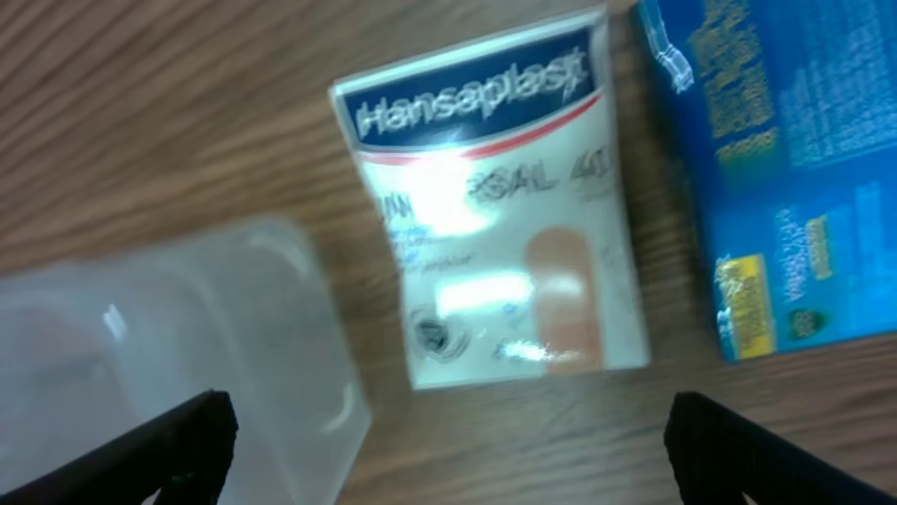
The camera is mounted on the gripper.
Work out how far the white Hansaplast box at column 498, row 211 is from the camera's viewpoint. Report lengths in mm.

Depth: 131 mm.

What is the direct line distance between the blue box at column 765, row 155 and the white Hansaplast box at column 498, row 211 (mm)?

That's roughly 73 mm.

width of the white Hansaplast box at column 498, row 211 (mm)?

I'd say 70 mm.

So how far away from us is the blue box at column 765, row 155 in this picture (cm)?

Maybe 12 cm.

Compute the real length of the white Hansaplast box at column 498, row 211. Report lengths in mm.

104 mm, roughly.

